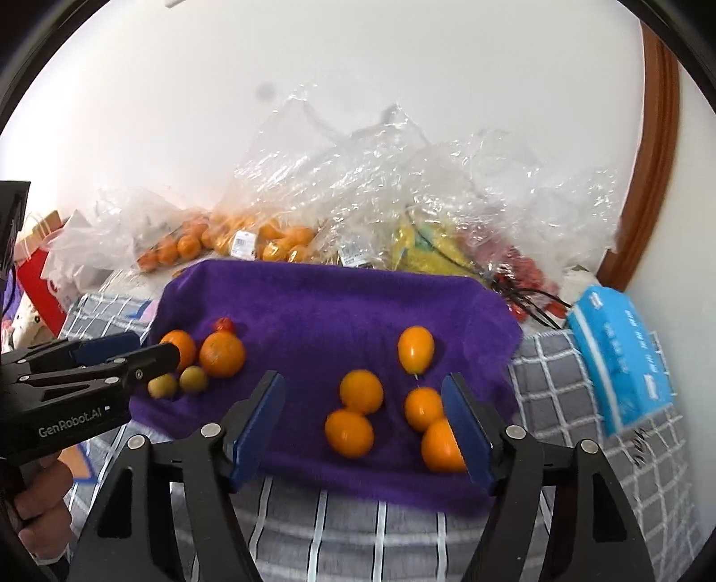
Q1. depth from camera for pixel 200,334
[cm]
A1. 26.3 cm.

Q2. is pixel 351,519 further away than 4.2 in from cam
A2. Yes.

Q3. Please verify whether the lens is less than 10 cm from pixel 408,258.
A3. No.

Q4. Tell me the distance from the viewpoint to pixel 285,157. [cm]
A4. 30.9 cm.

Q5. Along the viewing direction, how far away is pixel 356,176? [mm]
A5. 317 mm.

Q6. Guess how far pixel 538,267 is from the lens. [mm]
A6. 302 mm.

